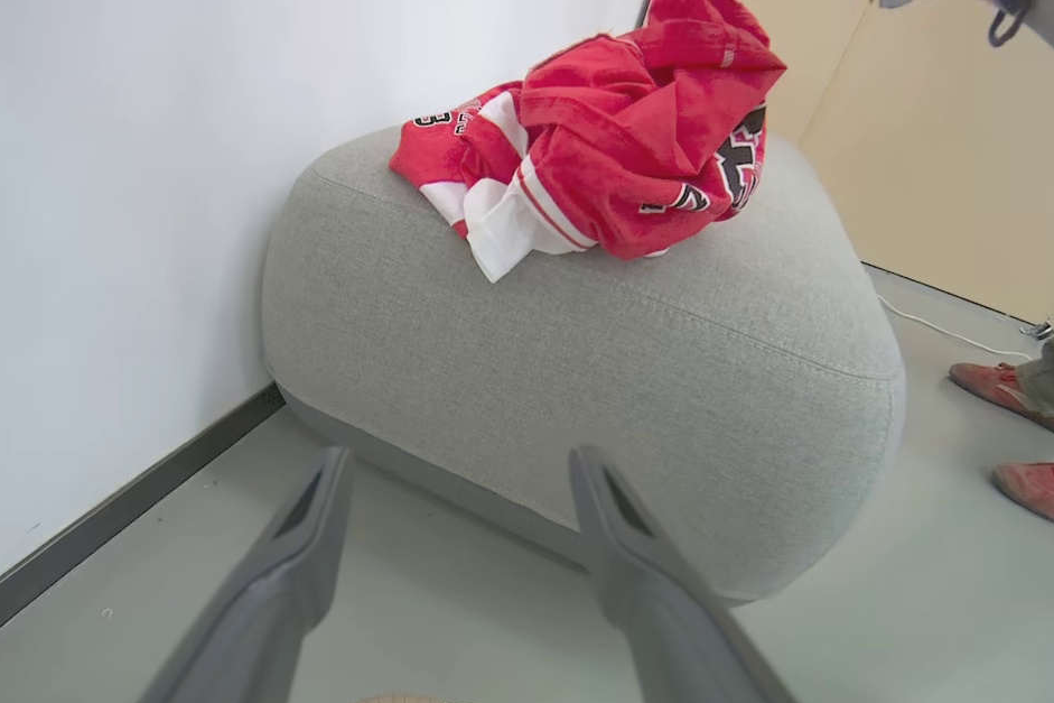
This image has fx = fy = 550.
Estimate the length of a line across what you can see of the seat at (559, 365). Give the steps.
Actual size ≈ 54.0 cm
Opposite edges: (264, 358), (904, 375)
Size in pixels = √((904 - 264)² + (375 - 358)²) = 640 px
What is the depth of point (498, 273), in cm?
38.8
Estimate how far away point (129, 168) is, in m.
0.382
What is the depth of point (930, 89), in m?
1.430
